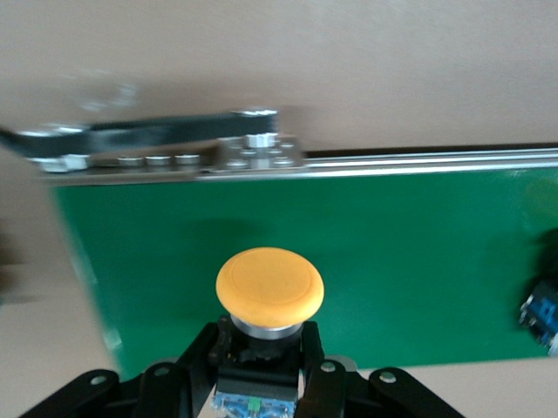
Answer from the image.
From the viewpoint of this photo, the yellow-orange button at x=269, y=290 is 11.9 cm away.
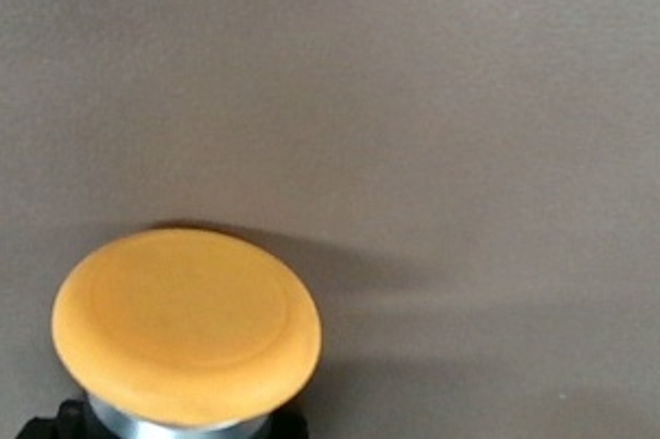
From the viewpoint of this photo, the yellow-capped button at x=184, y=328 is 11.8 cm away.
